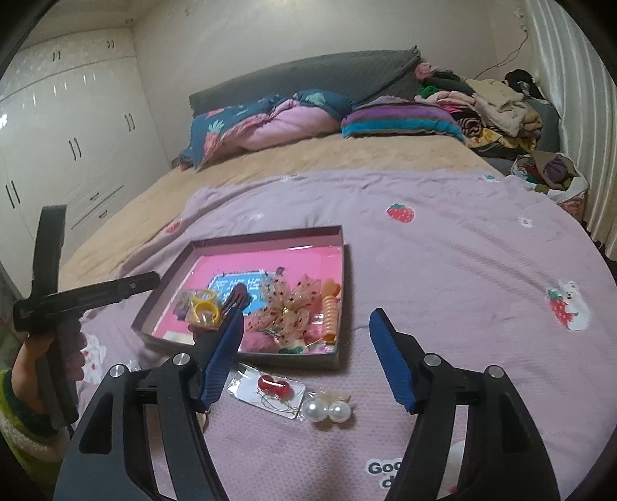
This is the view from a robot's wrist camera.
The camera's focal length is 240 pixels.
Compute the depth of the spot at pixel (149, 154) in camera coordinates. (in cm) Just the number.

215.3

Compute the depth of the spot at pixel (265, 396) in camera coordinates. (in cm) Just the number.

21.0

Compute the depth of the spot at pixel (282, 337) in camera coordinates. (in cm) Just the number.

24.2

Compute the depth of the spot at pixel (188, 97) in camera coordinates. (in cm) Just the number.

191.4

